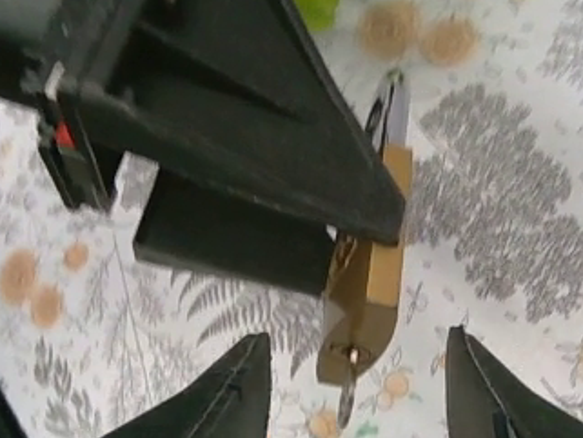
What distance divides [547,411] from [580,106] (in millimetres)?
270

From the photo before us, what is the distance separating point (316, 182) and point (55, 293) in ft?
1.155

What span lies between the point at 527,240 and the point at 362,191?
0.174 m

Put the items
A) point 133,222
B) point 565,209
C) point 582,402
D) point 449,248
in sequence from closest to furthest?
point 582,402, point 565,209, point 449,248, point 133,222

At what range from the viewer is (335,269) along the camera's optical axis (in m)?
0.218

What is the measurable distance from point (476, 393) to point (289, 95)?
0.334 feet

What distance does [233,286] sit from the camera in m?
0.411

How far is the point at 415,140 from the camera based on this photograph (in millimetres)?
376

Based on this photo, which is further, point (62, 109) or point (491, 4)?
point (491, 4)

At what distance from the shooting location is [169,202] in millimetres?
258

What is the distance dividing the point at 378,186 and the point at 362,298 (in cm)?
2.9

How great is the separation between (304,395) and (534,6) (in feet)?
0.765

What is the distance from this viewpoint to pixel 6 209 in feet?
1.772

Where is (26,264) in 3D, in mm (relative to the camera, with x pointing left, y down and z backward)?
(181, 32, -511)

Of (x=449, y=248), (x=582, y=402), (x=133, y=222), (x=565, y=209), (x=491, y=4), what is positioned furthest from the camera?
(x=133, y=222)

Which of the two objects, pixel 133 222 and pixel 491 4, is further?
pixel 133 222

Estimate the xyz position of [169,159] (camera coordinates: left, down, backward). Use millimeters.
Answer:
(28, -14, -173)

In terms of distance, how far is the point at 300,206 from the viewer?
0.586 feet

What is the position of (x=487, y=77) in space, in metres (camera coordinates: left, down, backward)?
(-0.101, -0.073, -0.364)

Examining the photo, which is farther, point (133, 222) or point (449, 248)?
point (133, 222)

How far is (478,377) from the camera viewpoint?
111 mm

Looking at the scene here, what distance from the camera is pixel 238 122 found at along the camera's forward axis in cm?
18.0

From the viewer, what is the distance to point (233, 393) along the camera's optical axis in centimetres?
10.8
